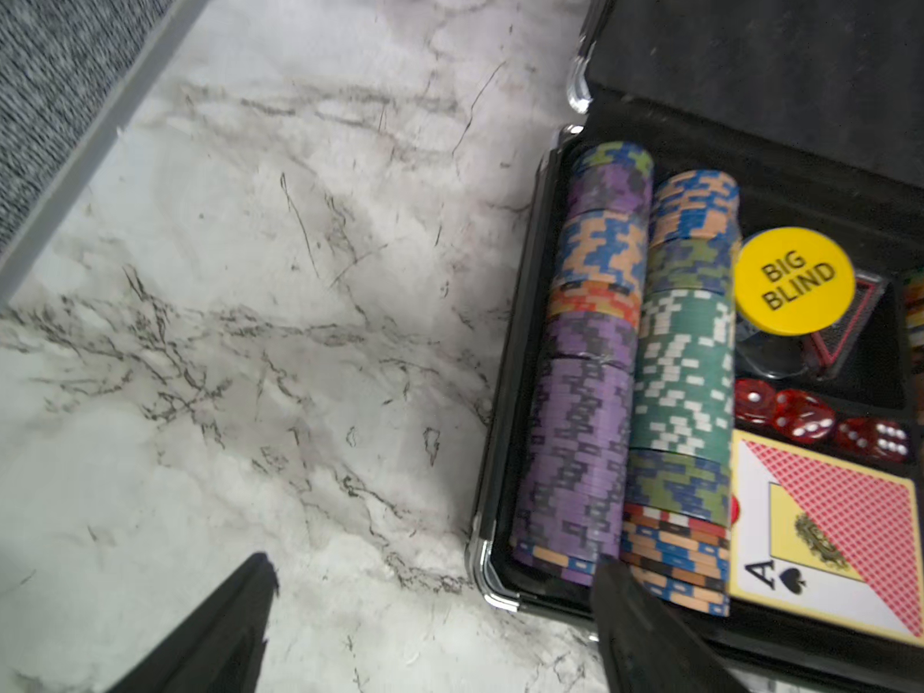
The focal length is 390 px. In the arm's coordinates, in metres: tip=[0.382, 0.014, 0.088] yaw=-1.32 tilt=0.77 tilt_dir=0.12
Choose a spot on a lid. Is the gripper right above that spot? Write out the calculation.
Lid: pixel (837, 78)
Spot straight below the gripper: (397, 528)
Offset right in the picture ≈ 0.205 m
Offset up in the picture ≈ 0.191 m
Picture right, in the arm's axes = (cos(yaw), sin(yaw)) = (cos(-1.32), sin(-1.32)) = (0.248, -0.969)
Picture up, in the arm's axes = (-sin(yaw), cos(yaw)) = (0.969, 0.248)
Move = offset right × picture right + offset up × picture up = 0.205 × (0.248, -0.969) + 0.191 × (0.969, 0.248) = (0.236, -0.151) m
Target = tip + move = (0.382, 0.014) + (0.236, -0.151) = (0.618, -0.137) m
Distance to move = √(0.236² + (-0.151)²) = 0.280 m
Lined up (within 0.02 m)? 0.280 ≥ 0.02, so no
